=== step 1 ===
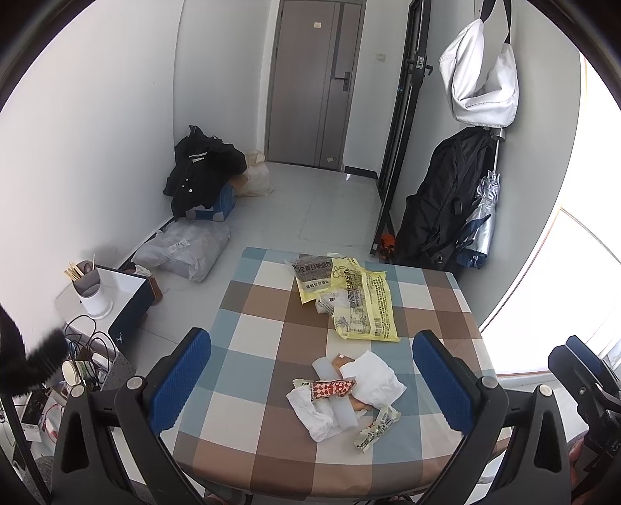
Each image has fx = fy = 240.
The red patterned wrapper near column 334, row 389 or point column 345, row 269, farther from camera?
Point column 345, row 269.
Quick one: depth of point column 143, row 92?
Roughly 0.654 m from the viewpoint.
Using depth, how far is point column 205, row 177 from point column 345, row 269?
Just about 0.917 m.
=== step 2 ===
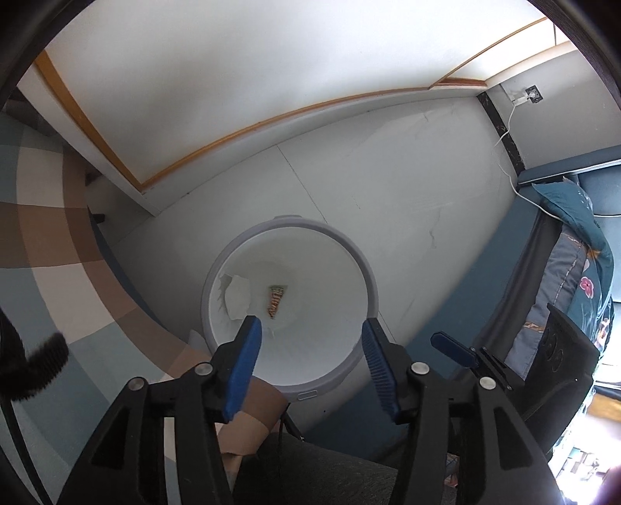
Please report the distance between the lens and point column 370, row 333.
It's about 0.105 m away.
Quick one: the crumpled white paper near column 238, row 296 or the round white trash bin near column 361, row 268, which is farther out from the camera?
The crumpled white paper is more distant.
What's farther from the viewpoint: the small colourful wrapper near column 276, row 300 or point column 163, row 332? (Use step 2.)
The small colourful wrapper near column 276, row 300.
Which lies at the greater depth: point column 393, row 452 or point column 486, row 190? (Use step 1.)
It's point column 486, row 190.
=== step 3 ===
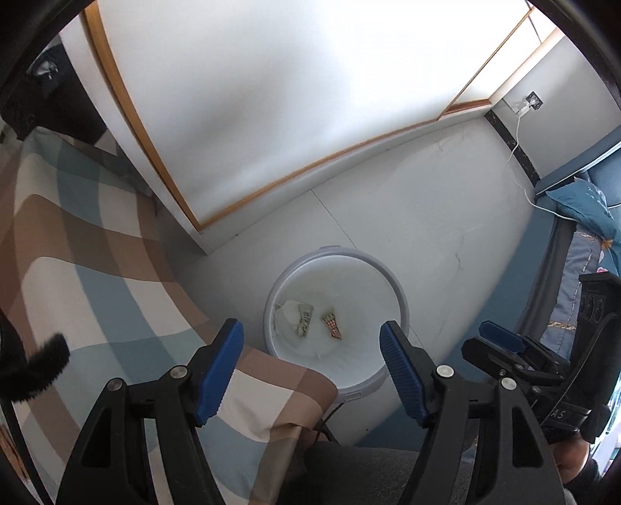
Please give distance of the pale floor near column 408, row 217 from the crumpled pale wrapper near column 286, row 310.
approx 0.422 m
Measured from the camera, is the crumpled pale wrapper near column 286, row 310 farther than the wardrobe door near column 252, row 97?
yes
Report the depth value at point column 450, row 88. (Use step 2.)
Point column 450, row 88 sits about 0.587 m away.
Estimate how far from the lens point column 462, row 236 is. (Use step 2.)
Depth: 0.668 m.
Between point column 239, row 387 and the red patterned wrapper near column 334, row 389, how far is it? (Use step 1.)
Close to 0.112 m.
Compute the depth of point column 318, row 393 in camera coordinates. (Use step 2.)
Somewhere near 0.243 m.
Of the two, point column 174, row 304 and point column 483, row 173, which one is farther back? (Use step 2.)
Point column 483, row 173 is further away.
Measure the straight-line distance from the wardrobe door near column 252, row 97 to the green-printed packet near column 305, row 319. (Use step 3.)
I'd say 0.408 m.
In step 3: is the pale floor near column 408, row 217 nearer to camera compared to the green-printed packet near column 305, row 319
no
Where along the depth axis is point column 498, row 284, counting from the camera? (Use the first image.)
Point column 498, row 284 sits about 0.392 m away.
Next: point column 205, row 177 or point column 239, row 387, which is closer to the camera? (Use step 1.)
Point column 239, row 387 sits closer.
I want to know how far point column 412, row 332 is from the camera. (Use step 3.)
0.552 m.
